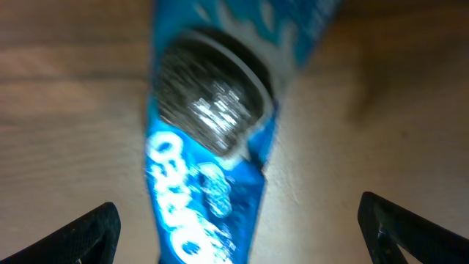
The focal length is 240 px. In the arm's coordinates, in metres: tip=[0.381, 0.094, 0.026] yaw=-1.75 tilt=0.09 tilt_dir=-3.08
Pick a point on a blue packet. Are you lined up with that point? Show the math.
Blue packet: at (233, 45)
Spot straight below the gripper: (231, 192)
Gap right in the picture ≈ 0.000 m
Gap up in the picture ≈ 0.065 m
Picture right, in the arm's axes = (cos(yaw), sin(yaw)) = (cos(-1.75), sin(-1.75)) = (-0.178, -0.984)
Picture up, in the arm's axes = (-sin(yaw), cos(yaw)) = (0.984, -0.178)
Move = gap right × picture right + gap up × picture up = 0.000 × (-0.178, -0.984) + 0.065 × (0.984, -0.178) = (0.064, -0.012) m
Target = tip + move = (0.381, 0.094) + (0.064, -0.012) = (0.445, 0.082) m
Distance to move = √(0.064² + (-0.012)²) = 0.065 m
Lined up (within 0.02 m)? 0.065 ≥ 0.02, so no
